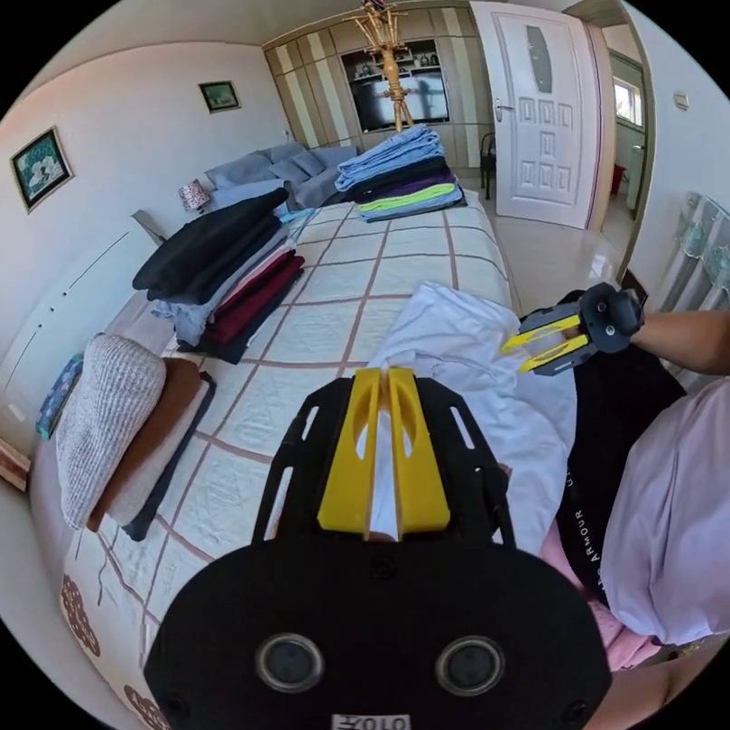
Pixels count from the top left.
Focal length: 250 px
Operator: If you stretched a string from the bed @ (333, 292) straight to the point at (413, 200), how long would it be?
Robot: 552 mm
Operator: Estimate how far the point at (504, 441) lies from the point at (256, 217) in the physical scene.
Robot: 691 mm
Operator: From the camera's point of view, is the bed @ (333, 292) more than 1600 mm away? True or false?
Robot: False
Operator: How far off is the point at (520, 503) from whoever took this picture?
Robot: 266 mm
